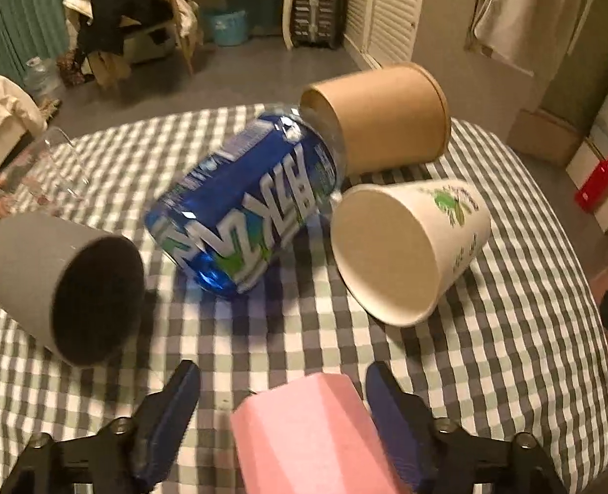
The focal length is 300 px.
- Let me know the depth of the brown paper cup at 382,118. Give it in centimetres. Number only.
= 18.0
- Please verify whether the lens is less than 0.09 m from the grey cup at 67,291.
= no
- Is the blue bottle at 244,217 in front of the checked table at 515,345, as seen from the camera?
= yes
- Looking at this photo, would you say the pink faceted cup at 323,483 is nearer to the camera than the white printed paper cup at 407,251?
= yes
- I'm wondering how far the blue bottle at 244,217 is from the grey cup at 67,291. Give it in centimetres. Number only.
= 12.5
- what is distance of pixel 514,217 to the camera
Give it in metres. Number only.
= 0.224
